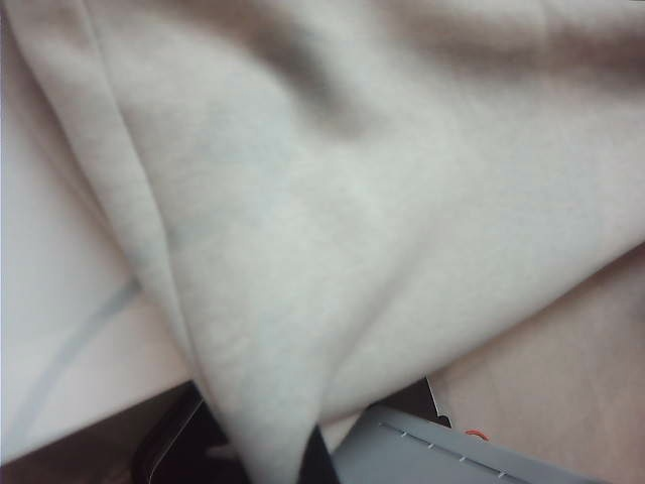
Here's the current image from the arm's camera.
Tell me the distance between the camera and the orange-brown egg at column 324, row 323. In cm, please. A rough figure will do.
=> Can't see any orange-brown egg
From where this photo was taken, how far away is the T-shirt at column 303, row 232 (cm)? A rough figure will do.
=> 12
